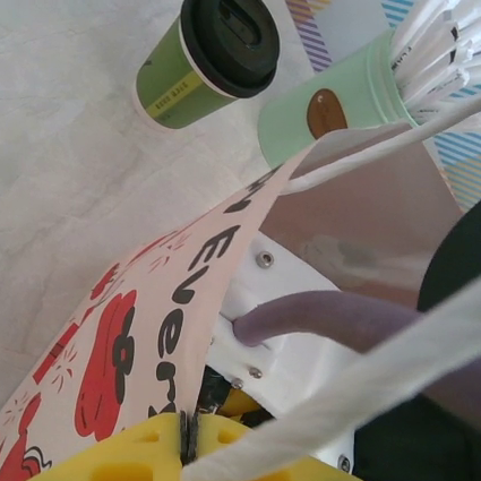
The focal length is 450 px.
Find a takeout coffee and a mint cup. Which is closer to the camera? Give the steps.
Takeout coffee: pixel (211, 52), depth ~ 31.0 cm
Mint cup: pixel (329, 109), depth ~ 42.4 cm
Compare the depths: 31.0 < 42.4
Closer: takeout coffee
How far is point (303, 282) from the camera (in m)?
0.15
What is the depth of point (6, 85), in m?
0.34
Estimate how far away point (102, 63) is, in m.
0.39
